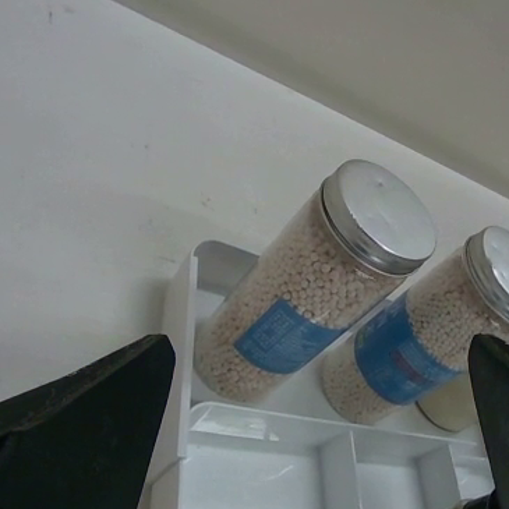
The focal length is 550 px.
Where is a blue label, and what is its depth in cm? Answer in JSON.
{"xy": [396, 366], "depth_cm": 31.8}
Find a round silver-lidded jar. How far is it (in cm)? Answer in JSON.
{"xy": [363, 233], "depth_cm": 22.3}
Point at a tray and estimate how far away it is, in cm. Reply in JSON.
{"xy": [269, 494], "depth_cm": 29.6}
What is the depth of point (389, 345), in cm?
31.9
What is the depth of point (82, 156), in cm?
35.6
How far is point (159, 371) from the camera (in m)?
0.14
